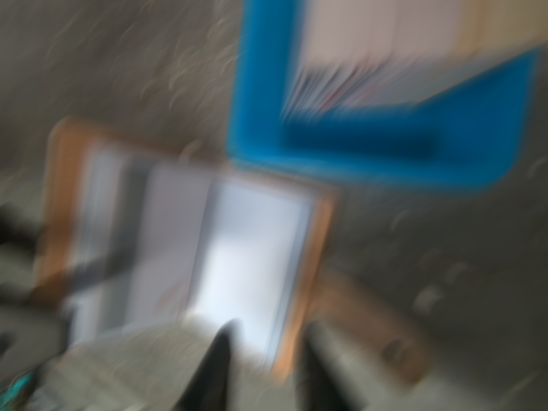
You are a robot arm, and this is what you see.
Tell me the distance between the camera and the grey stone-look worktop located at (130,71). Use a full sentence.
Along the camera's viewing axis, the grey stone-look worktop located at (130,71) is 18.0 cm out.
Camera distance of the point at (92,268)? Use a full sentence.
The image puts the point at (92,268) at a depth of 10.3 cm.
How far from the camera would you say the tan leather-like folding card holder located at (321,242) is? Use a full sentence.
From the lens, the tan leather-like folding card holder located at (321,242) is about 12.7 cm away.
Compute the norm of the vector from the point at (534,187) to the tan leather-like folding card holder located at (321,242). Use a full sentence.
The estimated distance from the tan leather-like folding card holder located at (321,242) to the point at (534,187) is 9.2 cm.
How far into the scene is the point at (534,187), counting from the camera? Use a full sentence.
Measured from the camera, the point at (534,187) is 9.9 cm away.
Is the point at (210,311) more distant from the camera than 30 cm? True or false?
False.
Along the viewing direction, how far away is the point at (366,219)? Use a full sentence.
The point at (366,219) lies at roughly 12.2 cm from the camera.
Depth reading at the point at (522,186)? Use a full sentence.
The estimated depth of the point at (522,186) from the camera is 10.0 cm.
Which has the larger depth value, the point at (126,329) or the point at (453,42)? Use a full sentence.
Of the point at (126,329) and the point at (453,42), the more remote from the camera is the point at (126,329).
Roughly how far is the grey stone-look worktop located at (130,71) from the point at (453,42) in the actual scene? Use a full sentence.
The distance of the grey stone-look worktop located at (130,71) from the point at (453,42) is about 20.7 cm.
